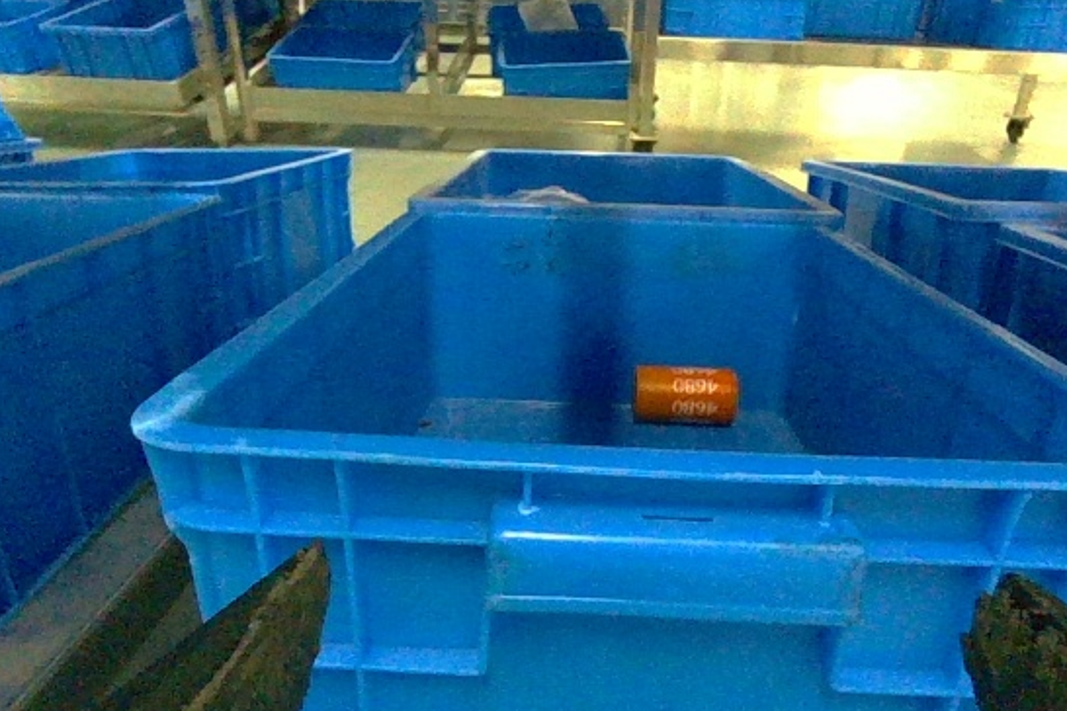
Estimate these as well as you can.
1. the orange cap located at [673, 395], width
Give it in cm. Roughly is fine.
4 centimeters.
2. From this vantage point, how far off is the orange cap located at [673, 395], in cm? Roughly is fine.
60 centimeters.
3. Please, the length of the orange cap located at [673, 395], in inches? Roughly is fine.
3 inches.
